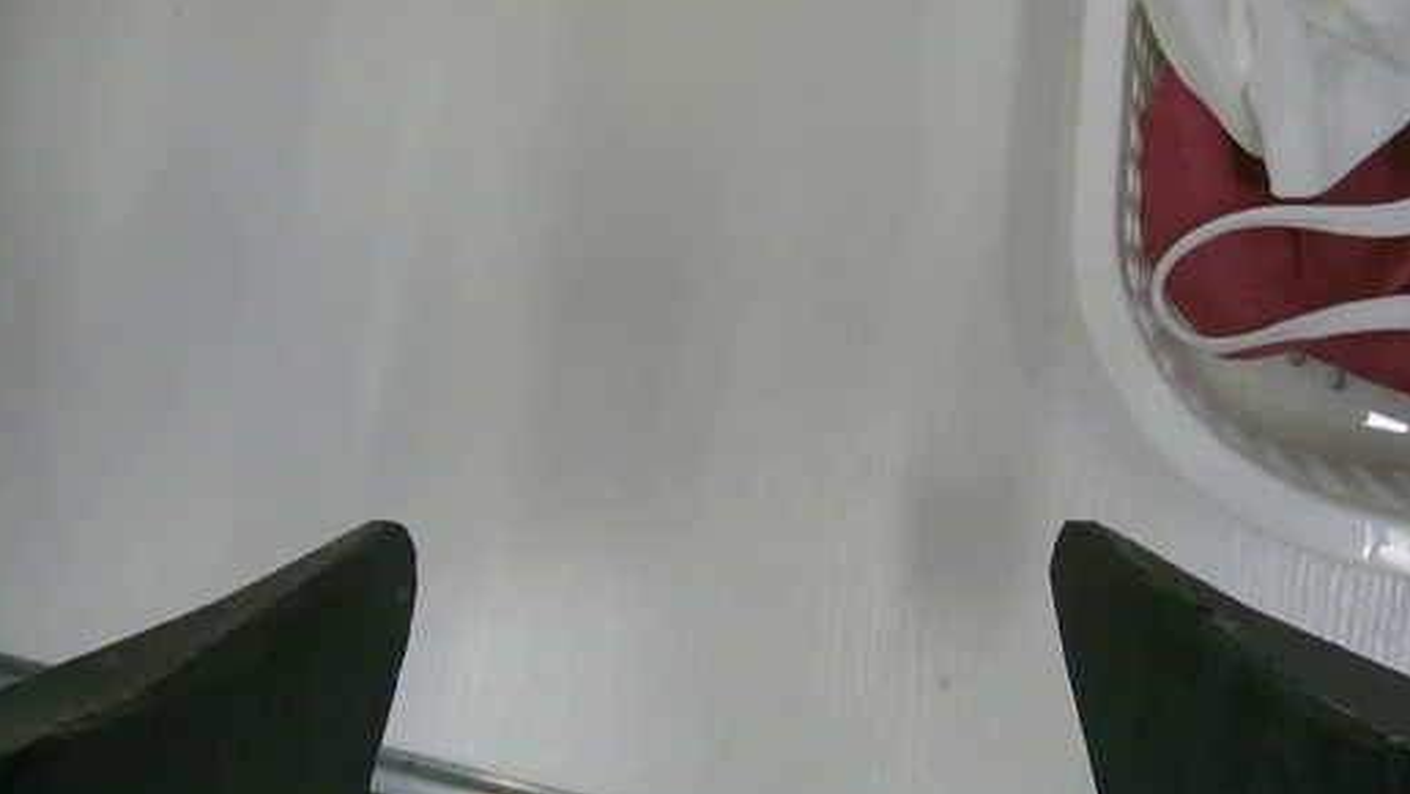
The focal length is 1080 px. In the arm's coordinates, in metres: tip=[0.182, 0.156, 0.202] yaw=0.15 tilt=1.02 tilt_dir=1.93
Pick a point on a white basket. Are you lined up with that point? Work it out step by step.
White basket: pixel (1241, 442)
Spot straight below the gripper: (939, 533)
Error right in the picture ~ 0.080 m
Error up in the picture ~ 0.021 m
Picture right, in the arm's axes = (cos(yaw), sin(yaw)) = (cos(0.15), sin(0.15)) = (0.989, 0.149)
Picture up, in the arm's axes = (-sin(yaw), cos(yaw)) = (-0.149, 0.989)
Move = error right * picture right + error up * picture up = 0.080 * (0.989, 0.149) + 0.021 * (-0.149, 0.989) = (0.076, 0.033) m
Target = tip + move = (0.182, 0.156) + (0.076, 0.033) = (0.258, 0.189) m
Distance to move = sqrt(0.076**2 + 0.033**2) = 0.083 m
Lined up (within 0.02 m)? 0.083 >= 0.02, so no
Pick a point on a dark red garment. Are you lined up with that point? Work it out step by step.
Dark red garment: pixel (1247, 280)
Spot straight below the gripper: (939, 533)
Error right in the picture ~ 0.085 m
Error up in the picture ~ 0.062 m
Picture right, in the arm's axes = (cos(yaw), sin(yaw)) = (cos(0.15), sin(0.15)) = (0.989, 0.149)
Picture up, in the arm's axes = (-sin(yaw), cos(yaw)) = (-0.149, 0.989)
Move = error right * picture right + error up * picture up = 0.085 * (0.989, 0.149) + 0.062 * (-0.149, 0.989) = (0.075, 0.074) m
Target = tip + move = (0.182, 0.156) + (0.075, 0.074) = (0.257, 0.230) m
Distance to move = sqrt(0.075**2 + 0.074**2) = 0.105 m
Lined up (within 0.02 m)? 0.105 >= 0.02, so no
